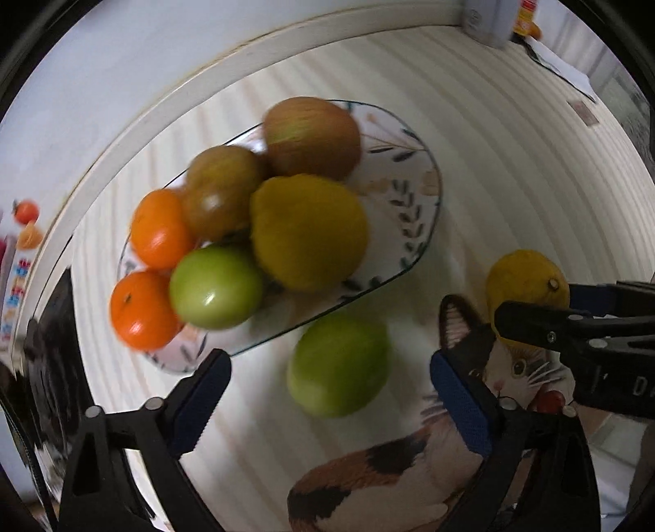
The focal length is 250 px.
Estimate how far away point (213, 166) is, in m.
0.125
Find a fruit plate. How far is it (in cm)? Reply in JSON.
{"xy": [396, 180], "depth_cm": 16.4}
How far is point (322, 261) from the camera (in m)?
0.118
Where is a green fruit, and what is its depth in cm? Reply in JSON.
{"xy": [337, 370], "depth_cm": 11.2}
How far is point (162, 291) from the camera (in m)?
0.148
